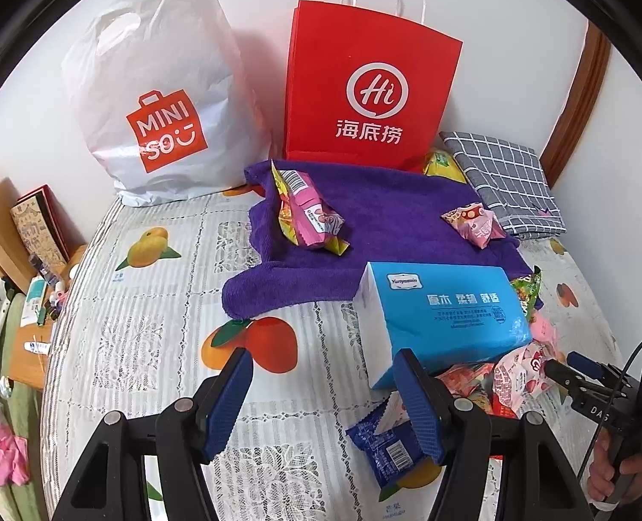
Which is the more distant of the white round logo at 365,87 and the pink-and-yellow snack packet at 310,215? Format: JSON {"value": "white round logo"}
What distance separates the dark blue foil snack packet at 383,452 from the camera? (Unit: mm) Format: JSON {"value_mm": 143}
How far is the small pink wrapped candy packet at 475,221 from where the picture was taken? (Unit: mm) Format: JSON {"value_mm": 310}
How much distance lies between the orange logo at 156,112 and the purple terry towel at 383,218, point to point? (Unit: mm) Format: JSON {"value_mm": 320}
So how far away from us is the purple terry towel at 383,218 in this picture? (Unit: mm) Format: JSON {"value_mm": 339}
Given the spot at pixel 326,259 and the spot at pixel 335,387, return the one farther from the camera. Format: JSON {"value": "spot at pixel 326,259"}
